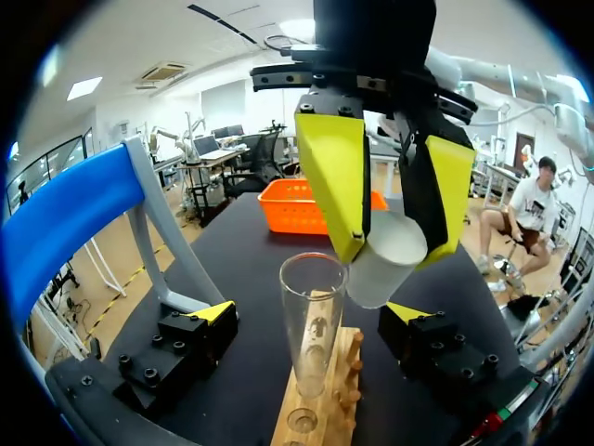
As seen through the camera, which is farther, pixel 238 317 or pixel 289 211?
pixel 289 211

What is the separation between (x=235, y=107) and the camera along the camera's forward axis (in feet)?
14.689

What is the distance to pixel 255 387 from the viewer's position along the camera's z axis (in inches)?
6.93

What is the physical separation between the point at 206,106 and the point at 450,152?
6568mm

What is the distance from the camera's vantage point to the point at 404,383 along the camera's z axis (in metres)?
0.166

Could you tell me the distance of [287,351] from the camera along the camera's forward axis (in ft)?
0.731

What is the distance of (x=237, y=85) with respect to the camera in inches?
162.15

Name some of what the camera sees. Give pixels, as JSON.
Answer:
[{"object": "stopper", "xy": [383, 263]}, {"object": "clear glass test tube", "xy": [313, 321]}]

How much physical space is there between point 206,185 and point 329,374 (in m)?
2.593

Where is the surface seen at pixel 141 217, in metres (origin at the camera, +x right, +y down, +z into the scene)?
(-0.209, -0.018, 0.186)

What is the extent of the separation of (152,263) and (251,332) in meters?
0.183

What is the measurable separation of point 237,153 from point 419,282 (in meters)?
2.130

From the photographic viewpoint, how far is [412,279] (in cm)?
32.2

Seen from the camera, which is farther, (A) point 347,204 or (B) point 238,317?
(B) point 238,317

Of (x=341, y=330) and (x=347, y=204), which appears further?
(x=341, y=330)

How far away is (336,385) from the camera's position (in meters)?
0.168

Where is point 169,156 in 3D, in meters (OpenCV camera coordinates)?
(-3.492, -1.933, 3.869)

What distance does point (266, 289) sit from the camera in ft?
1.044
